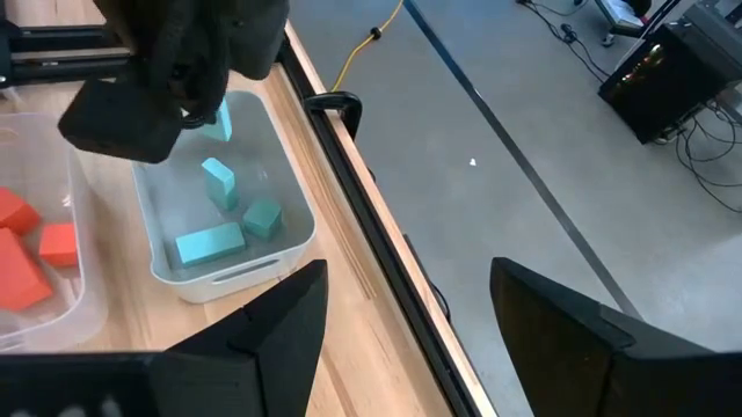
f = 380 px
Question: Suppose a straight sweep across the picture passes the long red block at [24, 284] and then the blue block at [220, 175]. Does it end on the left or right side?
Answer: right

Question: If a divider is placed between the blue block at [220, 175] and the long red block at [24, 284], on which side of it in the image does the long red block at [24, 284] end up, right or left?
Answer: left

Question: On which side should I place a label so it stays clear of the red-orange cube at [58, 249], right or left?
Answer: right

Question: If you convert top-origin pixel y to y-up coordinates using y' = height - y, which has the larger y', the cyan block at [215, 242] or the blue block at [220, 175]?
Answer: the blue block

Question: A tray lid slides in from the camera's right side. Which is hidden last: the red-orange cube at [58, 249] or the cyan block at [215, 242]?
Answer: the red-orange cube

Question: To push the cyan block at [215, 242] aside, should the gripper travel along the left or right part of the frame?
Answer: left

